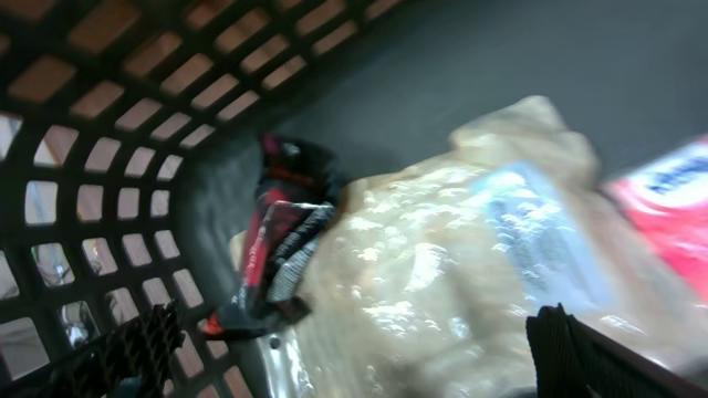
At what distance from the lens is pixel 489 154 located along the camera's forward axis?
0.199 m

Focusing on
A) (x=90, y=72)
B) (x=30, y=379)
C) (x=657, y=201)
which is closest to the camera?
(x=30, y=379)

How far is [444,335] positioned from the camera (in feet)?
0.611

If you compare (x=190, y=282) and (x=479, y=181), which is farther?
(x=190, y=282)

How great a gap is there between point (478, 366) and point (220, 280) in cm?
17.1

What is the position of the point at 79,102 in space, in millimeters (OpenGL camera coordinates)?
(-127, 45, -164)

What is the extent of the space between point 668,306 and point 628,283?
22 mm

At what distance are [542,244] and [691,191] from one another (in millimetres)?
80

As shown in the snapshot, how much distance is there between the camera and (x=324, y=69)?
9.05 inches

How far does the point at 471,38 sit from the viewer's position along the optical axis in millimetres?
220

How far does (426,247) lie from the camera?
7.77 inches

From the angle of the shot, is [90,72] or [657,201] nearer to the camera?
[90,72]

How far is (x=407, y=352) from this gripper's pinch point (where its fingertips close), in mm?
108

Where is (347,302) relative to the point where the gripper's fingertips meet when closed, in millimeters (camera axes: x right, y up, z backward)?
(-3, -26, -113)

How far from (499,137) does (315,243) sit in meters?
0.122

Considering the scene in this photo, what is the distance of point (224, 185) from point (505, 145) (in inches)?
7.28

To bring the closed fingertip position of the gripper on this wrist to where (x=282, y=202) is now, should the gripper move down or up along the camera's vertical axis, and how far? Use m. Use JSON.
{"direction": "up", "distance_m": 0.032}

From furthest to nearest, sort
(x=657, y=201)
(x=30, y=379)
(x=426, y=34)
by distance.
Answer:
1. (x=426, y=34)
2. (x=657, y=201)
3. (x=30, y=379)

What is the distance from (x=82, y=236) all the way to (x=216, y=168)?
0.091 meters

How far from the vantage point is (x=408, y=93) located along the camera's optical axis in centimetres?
22.7

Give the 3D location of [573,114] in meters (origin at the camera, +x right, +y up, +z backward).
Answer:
(0.125, 0.049, -0.204)

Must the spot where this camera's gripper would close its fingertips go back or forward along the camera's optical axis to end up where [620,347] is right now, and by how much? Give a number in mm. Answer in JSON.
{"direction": "back", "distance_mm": 26}

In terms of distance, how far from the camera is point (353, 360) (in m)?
0.207

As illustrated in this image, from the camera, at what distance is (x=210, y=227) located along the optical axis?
25.3 centimetres

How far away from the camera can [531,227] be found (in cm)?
17.9

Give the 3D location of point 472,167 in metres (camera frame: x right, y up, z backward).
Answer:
(0.066, 0.018, -0.201)

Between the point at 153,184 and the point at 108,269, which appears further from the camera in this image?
the point at 153,184
